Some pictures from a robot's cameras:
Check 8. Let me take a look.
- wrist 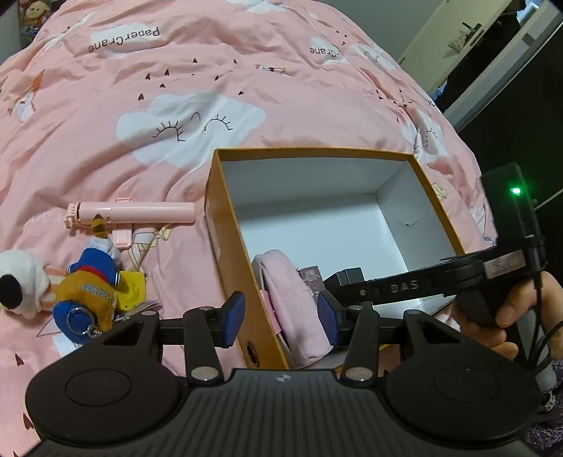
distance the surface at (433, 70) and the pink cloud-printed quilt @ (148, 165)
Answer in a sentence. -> The pink cloud-printed quilt @ (148, 165) lies at a distance from the surface at (433, 70) of about 251.1 centimeters.
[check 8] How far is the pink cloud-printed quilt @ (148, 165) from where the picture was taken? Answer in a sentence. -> The camera's distance to the pink cloud-printed quilt @ (148, 165) comes out to 34.2 centimeters.
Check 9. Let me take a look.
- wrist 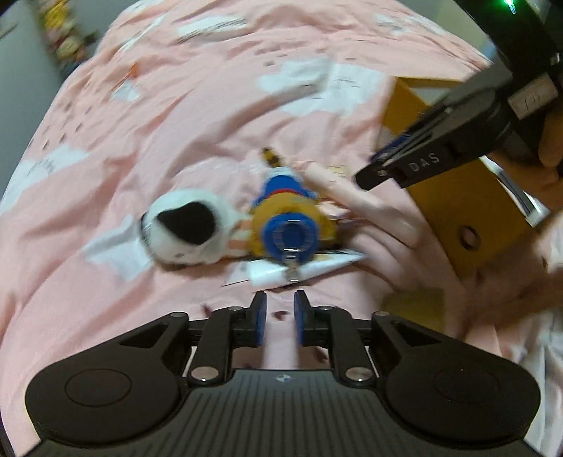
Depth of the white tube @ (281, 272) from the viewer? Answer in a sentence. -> The white tube @ (281, 272) lies at roughly 22.6 centimeters from the camera.
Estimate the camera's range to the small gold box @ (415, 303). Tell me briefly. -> The small gold box @ (415, 303) sits 23.6 centimeters from the camera.
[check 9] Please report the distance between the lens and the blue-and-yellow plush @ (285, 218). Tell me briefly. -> The depth at the blue-and-yellow plush @ (285, 218) is 21.6 centimeters.
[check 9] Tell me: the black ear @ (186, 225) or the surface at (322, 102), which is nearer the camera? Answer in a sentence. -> Comparing how far the black ear @ (186, 225) and the surface at (322, 102) are from the camera, the nearer is the black ear @ (186, 225).
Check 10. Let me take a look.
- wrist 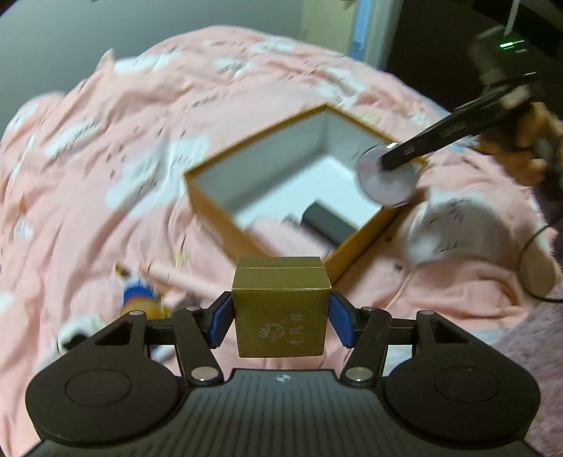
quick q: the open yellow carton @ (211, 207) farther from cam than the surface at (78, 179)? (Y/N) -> N
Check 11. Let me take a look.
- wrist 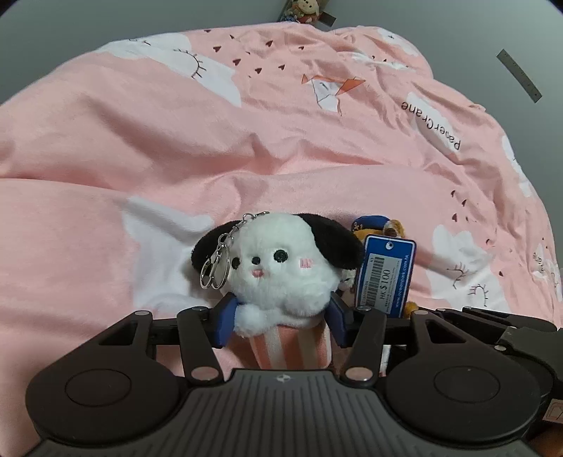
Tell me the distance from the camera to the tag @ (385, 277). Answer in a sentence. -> The estimated depth of the tag @ (385, 277) from the camera is 16.7 centimeters.
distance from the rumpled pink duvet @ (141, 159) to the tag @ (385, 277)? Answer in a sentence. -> A string stretched from the rumpled pink duvet @ (141, 159) to the tag @ (385, 277) would measure 20.0 centimeters.
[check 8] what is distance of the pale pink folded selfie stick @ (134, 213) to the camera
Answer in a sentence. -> Measured from the camera, the pale pink folded selfie stick @ (134, 213) is 29.8 centimeters away.
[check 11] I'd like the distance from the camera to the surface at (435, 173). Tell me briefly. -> The surface at (435, 173) is at a depth of 39.1 centimeters.
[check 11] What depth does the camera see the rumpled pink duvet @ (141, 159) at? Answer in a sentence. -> The range from the camera to the rumpled pink duvet @ (141, 159) is 17.8 centimeters.
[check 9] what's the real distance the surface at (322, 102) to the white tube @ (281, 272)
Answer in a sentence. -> The distance of the surface at (322, 102) from the white tube @ (281, 272) is about 31.8 centimeters.
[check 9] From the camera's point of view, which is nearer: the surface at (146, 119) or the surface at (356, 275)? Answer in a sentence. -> In the depth comparison of the surface at (146, 119) and the surface at (356, 275), the closer one is the surface at (356, 275).
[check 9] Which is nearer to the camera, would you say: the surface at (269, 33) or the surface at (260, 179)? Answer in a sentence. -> The surface at (269, 33) and the surface at (260, 179) differ in depth, and the closer of them is the surface at (260, 179).
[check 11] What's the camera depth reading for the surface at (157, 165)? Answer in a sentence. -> Relative to the camera, the surface at (157, 165) sits at a depth of 19.1 centimeters.
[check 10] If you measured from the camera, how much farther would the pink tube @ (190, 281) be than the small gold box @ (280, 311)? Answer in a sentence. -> How much farther the pink tube @ (190, 281) is than the small gold box @ (280, 311) from the camera: 21.3 centimeters.
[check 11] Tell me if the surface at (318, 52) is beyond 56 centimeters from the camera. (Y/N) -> N
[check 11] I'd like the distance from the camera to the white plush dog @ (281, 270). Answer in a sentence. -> In camera coordinates, the white plush dog @ (281, 270) has a depth of 13.8 centimeters.
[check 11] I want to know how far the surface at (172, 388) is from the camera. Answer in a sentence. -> The photo places the surface at (172, 388) at a depth of 5.2 centimeters.
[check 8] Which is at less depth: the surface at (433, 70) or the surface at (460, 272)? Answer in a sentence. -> Measured from the camera, the closer of the surface at (433, 70) and the surface at (460, 272) is the surface at (460, 272).
